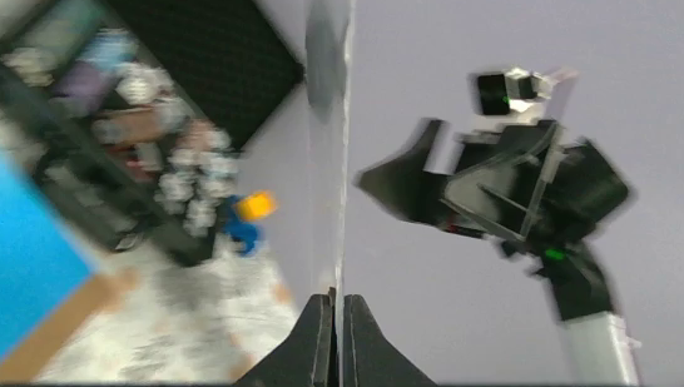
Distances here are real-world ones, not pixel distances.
Going straight from the spot at x=62, y=335 to the spot at x=288, y=117 covers 56 cm.
The depth at the spot at x=659, y=140 is 81 cm.
The spot at x=63, y=1 sits 63 cm from the camera.
The 3D distance between the spot at x=63, y=1 and the spot at x=659, y=140 comes to 83 cm.
